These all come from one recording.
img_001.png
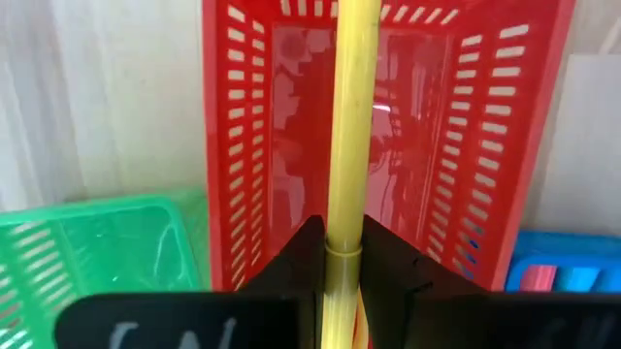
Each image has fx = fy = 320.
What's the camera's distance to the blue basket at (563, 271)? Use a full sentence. In camera coordinates, the blue basket at (563, 271) has a depth of 16.8 centimetres.
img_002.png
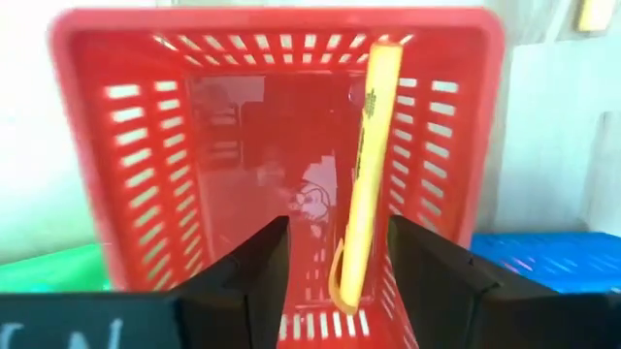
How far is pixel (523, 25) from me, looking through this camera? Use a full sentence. In camera coordinates, pixel (523, 25) has a depth of 13.1 centimetres.
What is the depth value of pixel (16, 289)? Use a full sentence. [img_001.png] Along the camera's viewing axis, pixel (16, 289) is 16.0 centimetres out.
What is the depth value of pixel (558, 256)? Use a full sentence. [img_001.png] Pixel (558, 256) lies at roughly 15.6 centimetres from the camera.
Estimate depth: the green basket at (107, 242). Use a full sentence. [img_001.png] Judging by eye, the green basket at (107, 242) is 17.7 centimetres from the camera.
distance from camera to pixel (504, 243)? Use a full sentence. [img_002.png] The camera depth at pixel (504, 243) is 15.3 centimetres.
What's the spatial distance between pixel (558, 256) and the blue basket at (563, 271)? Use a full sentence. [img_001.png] The direct distance between pixel (558, 256) and the blue basket at (563, 271) works out to 2.1 centimetres.
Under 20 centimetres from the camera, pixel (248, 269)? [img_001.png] Yes.
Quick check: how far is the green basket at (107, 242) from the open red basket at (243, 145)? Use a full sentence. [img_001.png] A string stretched from the green basket at (107, 242) to the open red basket at (243, 145) would measure 11.2 centimetres.
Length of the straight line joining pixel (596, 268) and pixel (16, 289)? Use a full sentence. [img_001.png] Pixel (596, 268) and pixel (16, 289) are 29.8 centimetres apart.
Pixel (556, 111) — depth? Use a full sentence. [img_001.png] From the lens, pixel (556, 111) is about 15.7 centimetres away.
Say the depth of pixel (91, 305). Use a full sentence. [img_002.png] Pixel (91, 305) has a depth from the camera of 3.5 centimetres.
